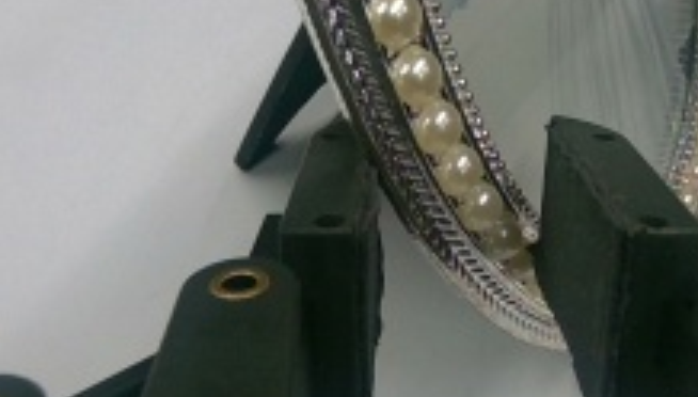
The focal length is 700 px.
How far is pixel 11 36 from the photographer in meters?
0.256

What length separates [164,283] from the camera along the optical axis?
18.4cm

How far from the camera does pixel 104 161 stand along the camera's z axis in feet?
0.699

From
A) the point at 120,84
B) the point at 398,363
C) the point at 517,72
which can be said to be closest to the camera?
the point at 517,72

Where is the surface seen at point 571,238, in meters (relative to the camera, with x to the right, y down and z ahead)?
(0.030, 0.005, 0.090)

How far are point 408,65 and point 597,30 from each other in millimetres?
56

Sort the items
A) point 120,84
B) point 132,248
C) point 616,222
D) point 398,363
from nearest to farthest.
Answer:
point 616,222 < point 398,363 < point 132,248 < point 120,84

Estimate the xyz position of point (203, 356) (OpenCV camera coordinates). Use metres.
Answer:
(-0.013, 0.015, 0.066)

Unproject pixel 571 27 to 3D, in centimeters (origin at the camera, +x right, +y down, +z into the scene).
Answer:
(4.0, -3.1, 12.2)

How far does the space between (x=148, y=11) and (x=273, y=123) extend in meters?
0.093

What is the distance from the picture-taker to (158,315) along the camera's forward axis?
0.178 meters

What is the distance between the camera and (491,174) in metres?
0.097

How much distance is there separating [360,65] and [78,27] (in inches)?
7.71

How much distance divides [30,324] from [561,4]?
14.6 cm

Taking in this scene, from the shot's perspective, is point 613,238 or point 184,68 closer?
point 613,238

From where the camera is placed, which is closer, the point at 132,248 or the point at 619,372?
the point at 619,372

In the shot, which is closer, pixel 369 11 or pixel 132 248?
pixel 369 11

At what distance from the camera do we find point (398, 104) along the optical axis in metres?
0.091

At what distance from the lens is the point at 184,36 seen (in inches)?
9.69

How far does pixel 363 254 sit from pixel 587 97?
6.8cm

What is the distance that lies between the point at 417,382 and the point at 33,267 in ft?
0.349

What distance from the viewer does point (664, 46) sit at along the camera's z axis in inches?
5.78

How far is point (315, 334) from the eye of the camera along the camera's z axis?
8.2 centimetres
